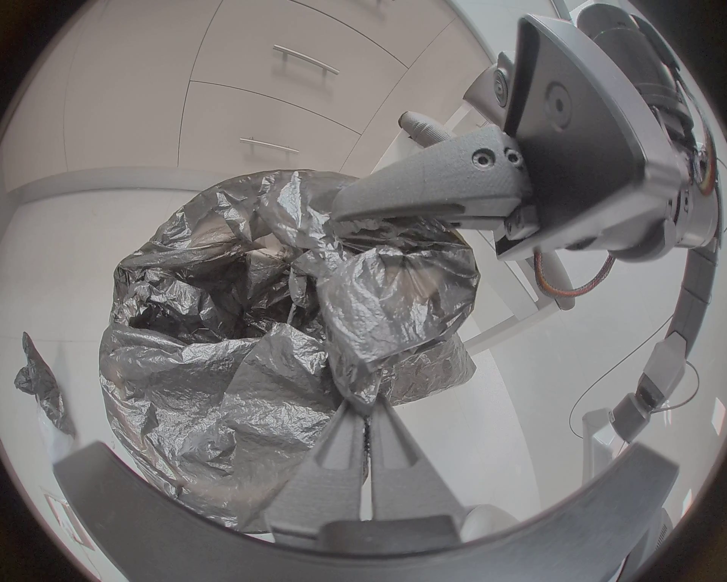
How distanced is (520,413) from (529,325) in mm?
907

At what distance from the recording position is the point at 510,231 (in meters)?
0.062

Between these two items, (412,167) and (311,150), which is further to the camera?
(311,150)

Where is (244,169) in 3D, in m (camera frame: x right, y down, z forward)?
(-0.321, -0.332, 0.427)

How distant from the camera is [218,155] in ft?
1.178

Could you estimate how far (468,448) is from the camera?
51.1cm

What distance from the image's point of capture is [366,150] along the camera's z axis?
1.688 feet

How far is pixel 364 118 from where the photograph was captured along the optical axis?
418 millimetres

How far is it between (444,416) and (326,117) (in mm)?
936

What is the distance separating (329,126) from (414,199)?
21.32 inches

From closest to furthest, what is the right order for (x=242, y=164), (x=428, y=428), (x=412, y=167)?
1. (x=412, y=167)
2. (x=242, y=164)
3. (x=428, y=428)

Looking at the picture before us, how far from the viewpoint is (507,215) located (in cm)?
5.9

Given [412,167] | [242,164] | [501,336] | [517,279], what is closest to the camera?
[412,167]

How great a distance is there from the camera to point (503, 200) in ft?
0.162

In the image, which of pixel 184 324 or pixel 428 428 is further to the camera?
pixel 428 428

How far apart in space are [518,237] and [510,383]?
3.669 feet

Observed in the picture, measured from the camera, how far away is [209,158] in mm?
354

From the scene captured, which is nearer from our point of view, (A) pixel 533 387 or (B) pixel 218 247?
(B) pixel 218 247

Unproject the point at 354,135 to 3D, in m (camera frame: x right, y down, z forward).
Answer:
(-0.026, -0.435, 0.458)

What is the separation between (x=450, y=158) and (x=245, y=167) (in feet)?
1.917

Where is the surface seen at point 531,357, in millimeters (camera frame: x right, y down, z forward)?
(798, 310, 724)

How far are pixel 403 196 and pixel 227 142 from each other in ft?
1.821

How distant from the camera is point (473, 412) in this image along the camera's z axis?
1.999 feet
